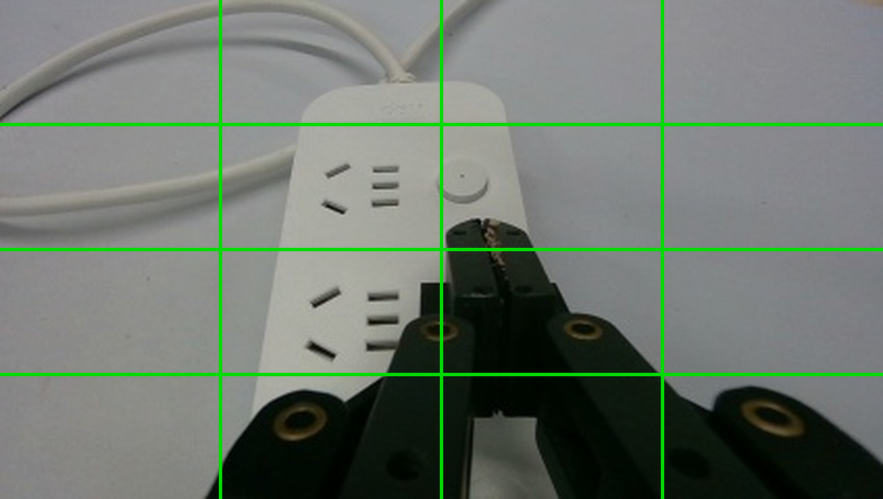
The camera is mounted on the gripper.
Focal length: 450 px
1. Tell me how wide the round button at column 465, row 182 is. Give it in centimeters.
1.3 centimeters
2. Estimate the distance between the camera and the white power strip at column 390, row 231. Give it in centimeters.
11.5 centimeters
